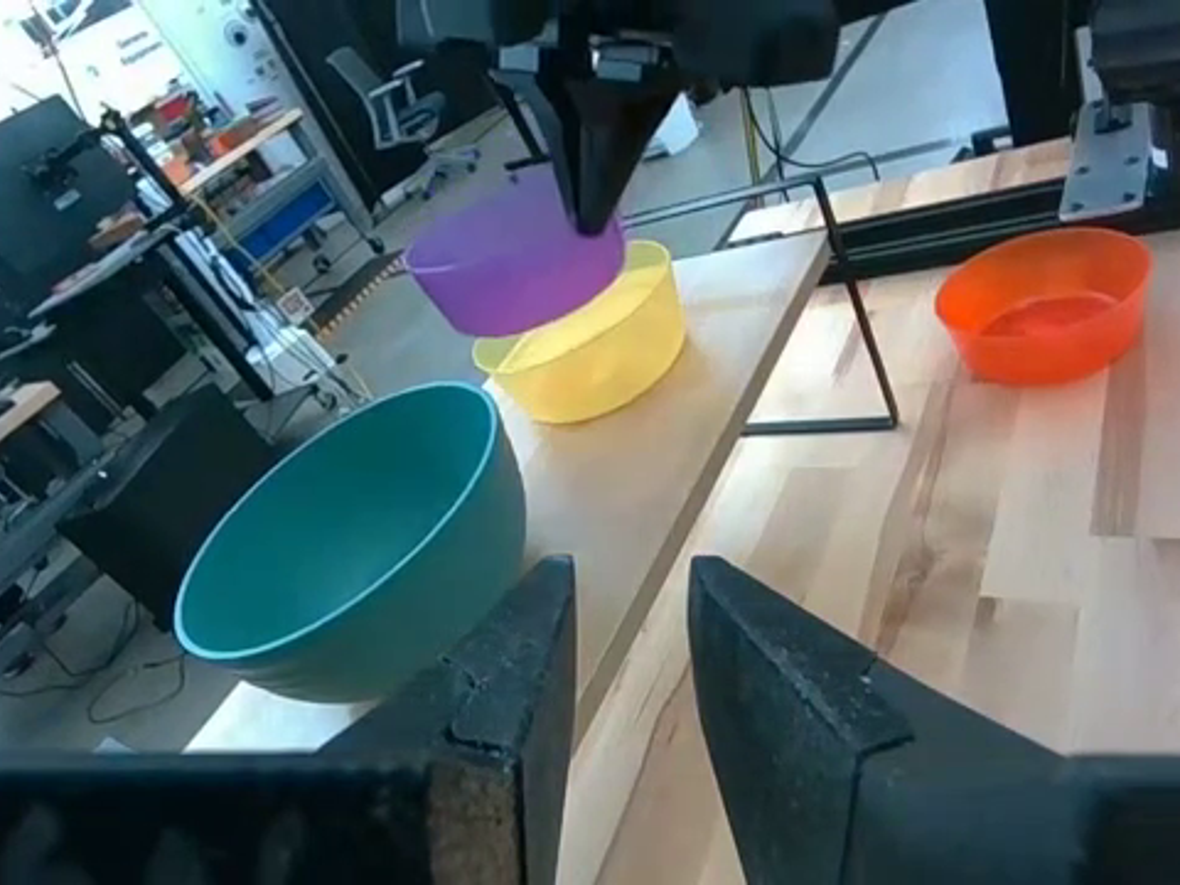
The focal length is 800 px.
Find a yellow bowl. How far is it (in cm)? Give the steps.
Position in the image: (588, 360)
Edge pixels: (515, 397), (676, 292)
Size in pixels = sqrt((676 - 515)**2 + (397 - 292)**2) = 192 px
Actual size ~ 9.9 cm
Distance from the camera = focal length * actual size / size in pixels = 800 * 9.9 / 192 = 41.2 cm
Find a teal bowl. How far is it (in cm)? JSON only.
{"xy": [360, 561], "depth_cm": 37.9}
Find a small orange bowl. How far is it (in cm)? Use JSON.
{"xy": [1041, 298], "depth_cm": 54.5}
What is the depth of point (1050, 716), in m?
0.345
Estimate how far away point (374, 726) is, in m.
0.063
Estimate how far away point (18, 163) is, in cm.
276.7
